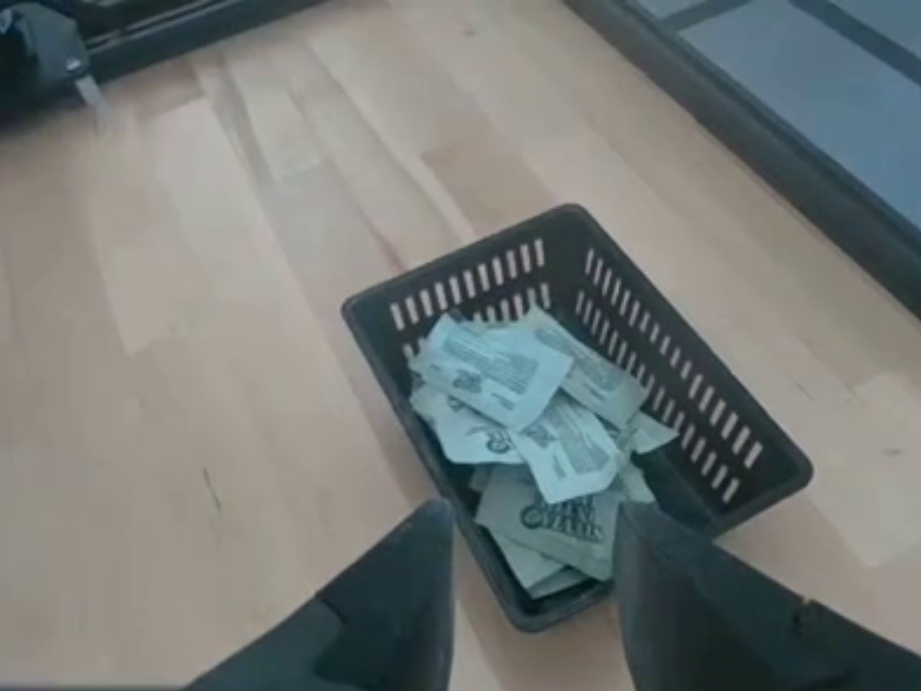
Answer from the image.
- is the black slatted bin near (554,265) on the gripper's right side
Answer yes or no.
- Yes.
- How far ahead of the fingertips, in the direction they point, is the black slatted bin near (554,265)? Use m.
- 0.248 m.
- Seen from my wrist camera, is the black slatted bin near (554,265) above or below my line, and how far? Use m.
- Up 0.001 m.
